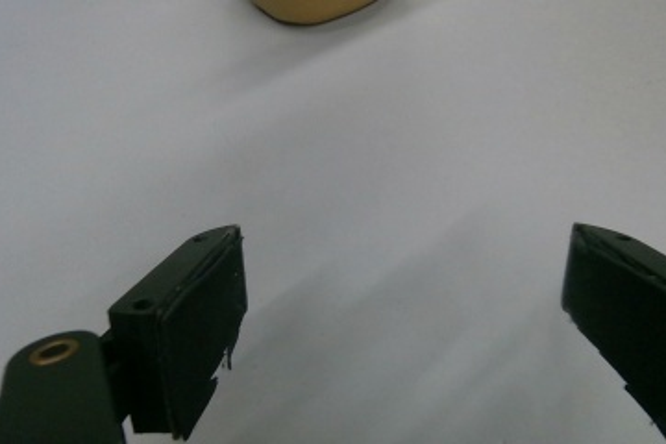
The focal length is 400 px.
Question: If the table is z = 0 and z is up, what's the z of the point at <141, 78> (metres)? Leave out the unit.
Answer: 0.000

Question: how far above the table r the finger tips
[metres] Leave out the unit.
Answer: 0.020

